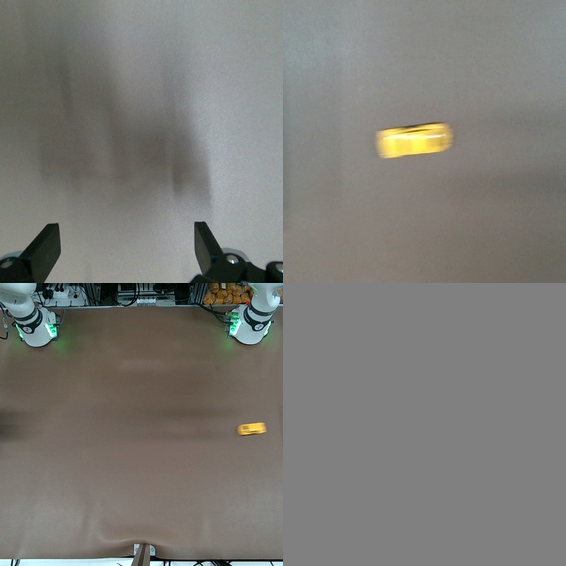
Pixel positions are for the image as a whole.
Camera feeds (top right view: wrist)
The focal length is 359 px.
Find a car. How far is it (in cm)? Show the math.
Location: (414, 140)
Opposite edges: (376, 145), (453, 135)
Size in the image = sqrt((453 - 376)^2 + (145 - 135)^2) = 78 px
Actual size ≈ 12.9 cm
Distance from the camera = focal length * actual size / size in the image = 359 * 12.9 / 78 = 59.4 cm
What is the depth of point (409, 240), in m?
0.65
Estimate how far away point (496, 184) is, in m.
0.61
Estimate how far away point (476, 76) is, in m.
0.57
